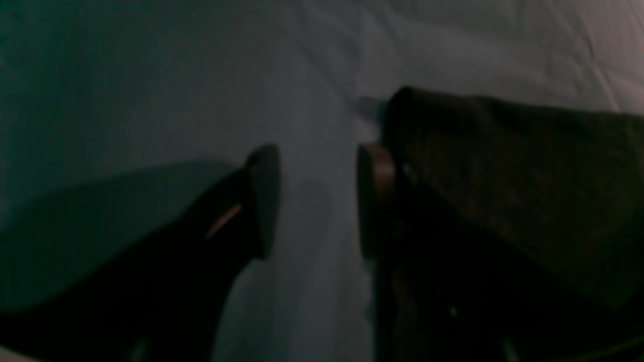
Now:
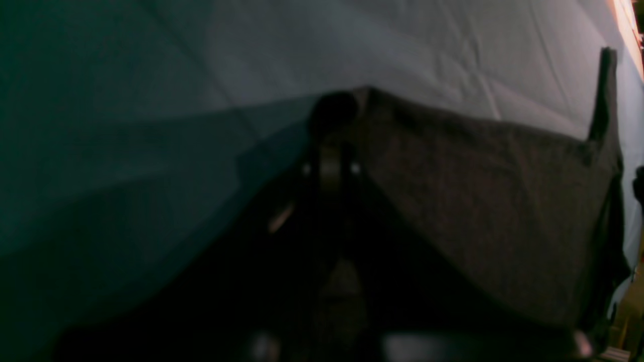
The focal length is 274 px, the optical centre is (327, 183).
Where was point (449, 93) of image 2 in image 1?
[559, 89]
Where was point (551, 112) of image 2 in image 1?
out of view
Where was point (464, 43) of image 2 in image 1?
[579, 38]
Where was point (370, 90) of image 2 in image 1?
[481, 99]
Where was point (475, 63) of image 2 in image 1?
[592, 55]
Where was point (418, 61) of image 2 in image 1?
[528, 64]
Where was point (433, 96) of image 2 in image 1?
[542, 95]
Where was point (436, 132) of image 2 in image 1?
[544, 129]
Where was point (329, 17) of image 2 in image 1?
[449, 44]
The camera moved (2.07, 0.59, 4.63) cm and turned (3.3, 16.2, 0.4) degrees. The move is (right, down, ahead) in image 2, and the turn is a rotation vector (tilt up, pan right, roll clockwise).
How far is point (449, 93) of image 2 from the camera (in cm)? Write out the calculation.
Same point in image 1: (559, 89)
Lens distortion: small
With the camera's turn undone = (559, 89) rotated by (-3.3, -16.2, -0.4) degrees = (446, 119)
Disparity in y = 119 - 93 = 26 px
Pixels from centre = 119 - 183 = -64 px
Depth = (focal length * move down - pixels from centre * move ahead) / disparity = (274 * 0.59 - (-64) * 4.63) / 26 = (161.66 - (-296.32)) / 26 = 457.98 / 26 = 17.6 cm
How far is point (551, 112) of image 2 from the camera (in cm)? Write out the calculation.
Same point in image 1: out of view, so can't triangulate
Depth ≈ 28.1 cm
